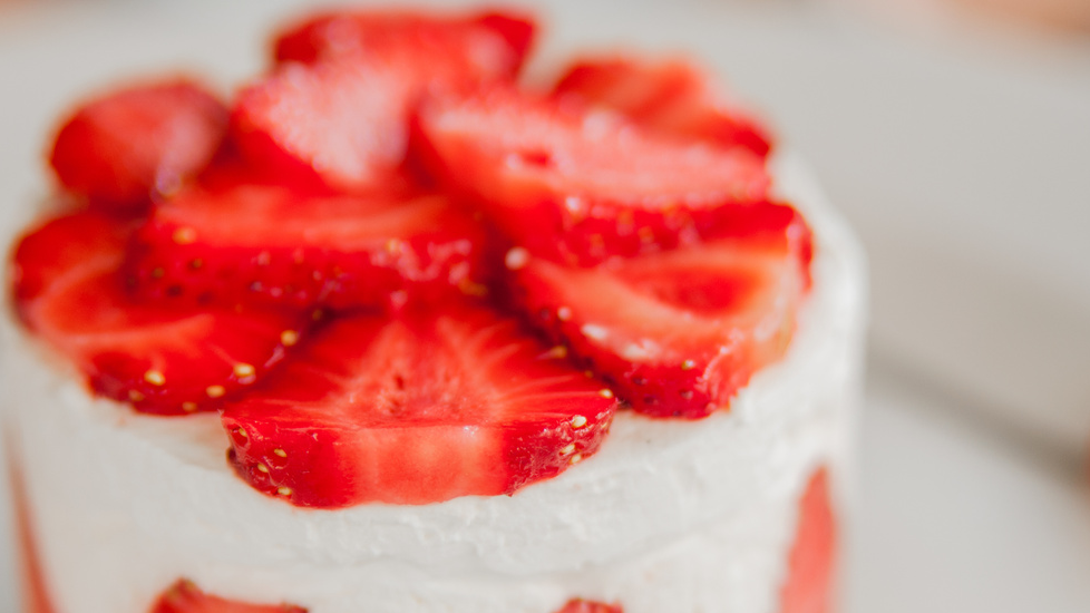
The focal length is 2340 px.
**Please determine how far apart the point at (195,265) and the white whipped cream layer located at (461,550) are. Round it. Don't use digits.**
three centimetres

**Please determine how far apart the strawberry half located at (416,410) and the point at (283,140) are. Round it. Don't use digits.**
four centimetres

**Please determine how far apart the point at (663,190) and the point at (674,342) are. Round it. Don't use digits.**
two centimetres

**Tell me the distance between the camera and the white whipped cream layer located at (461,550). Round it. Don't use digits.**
twenty centimetres

